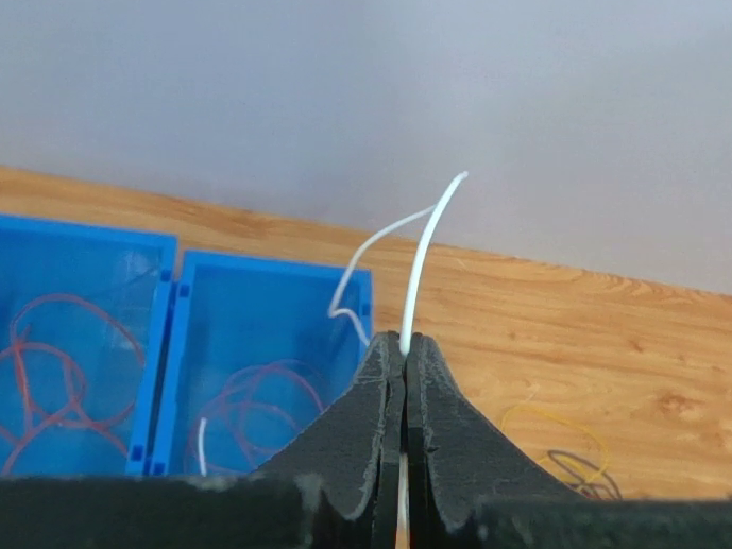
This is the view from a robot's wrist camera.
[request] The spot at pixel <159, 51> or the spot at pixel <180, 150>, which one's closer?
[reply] spot at pixel <159, 51>
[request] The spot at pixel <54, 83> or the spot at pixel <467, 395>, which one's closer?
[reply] spot at pixel <54, 83>
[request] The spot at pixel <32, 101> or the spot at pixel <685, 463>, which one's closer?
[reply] spot at pixel <32, 101>
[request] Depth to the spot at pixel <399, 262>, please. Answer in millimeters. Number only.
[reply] 727
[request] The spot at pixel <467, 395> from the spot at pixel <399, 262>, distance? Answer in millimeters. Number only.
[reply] 155
